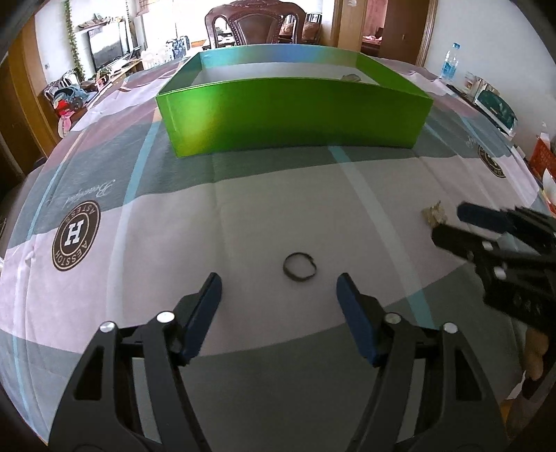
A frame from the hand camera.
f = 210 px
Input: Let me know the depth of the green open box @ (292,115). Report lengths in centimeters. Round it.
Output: 17 centimeters
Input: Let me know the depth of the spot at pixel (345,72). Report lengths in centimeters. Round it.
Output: 29 centimeters
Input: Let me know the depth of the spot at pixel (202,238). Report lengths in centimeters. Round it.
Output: 14 centimeters
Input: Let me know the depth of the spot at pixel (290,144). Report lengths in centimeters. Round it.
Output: 20 centimeters
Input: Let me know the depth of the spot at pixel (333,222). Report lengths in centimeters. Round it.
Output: 15 centimeters
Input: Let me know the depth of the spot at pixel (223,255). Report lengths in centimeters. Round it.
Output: 14 centimeters
